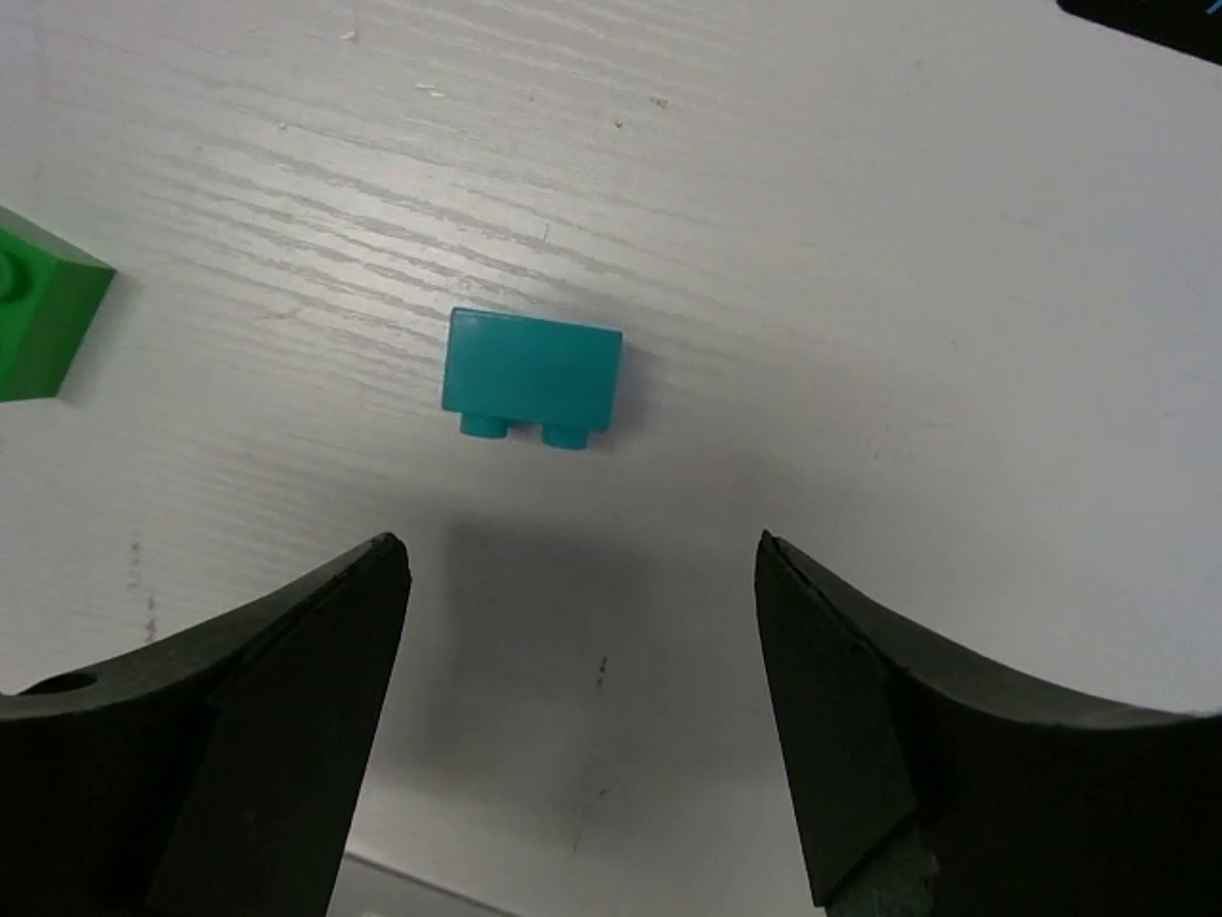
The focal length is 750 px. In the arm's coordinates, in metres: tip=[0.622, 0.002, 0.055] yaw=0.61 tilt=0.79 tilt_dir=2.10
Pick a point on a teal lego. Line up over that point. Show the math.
Teal lego: at (516, 367)
Where the gripper would land: (576, 529)
Offset right in the image ≈ -0.011 m
Offset up in the image ≈ 0.036 m
Image right, in the arm's axes = (cos(yaw), sin(yaw)) = (cos(0.61), sin(0.61)) = (0.820, 0.573)
Image up, in the arm's axes = (-sin(yaw), cos(yaw)) = (-0.573, 0.820)
Move = offset right × image right + offset up × image up = -0.011 × (0.820, 0.573) + 0.036 × (-0.573, 0.820) = (-0.030, 0.023) m
New position = tip + move = (0.622, 0.002) + (-0.030, 0.023) = (0.592, 0.025) m
Distance to move = √((-0.030)² + 0.023²) = 0.038 m
Already lined up (within 0.02 m)? 0.038 ≥ 0.02, so no
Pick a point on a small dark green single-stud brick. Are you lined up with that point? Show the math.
Small dark green single-stud brick: at (52, 287)
Where the gripper would land: (576, 529)
Offset right in the image ≈ -0.102 m
Offset up in the image ≈ 0.052 m
Image right, in the arm's axes = (cos(yaw), sin(yaw)) = (cos(0.61), sin(0.61)) = (0.820, 0.573)
Image up, in the arm's axes = (-sin(yaw), cos(yaw)) = (-0.573, 0.820)
Move = offset right × image right + offset up × image up = -0.102 × (0.820, 0.573) + 0.052 × (-0.573, 0.820) = (-0.113, -0.016) m
New position = tip + move = (0.622, 0.002) + (-0.113, -0.016) = (0.509, -0.014) m
Distance to move = √((-0.113)² + (-0.016)²) = 0.114 m
Lined up (within 0.02 m)? 0.114 ≥ 0.02, so no
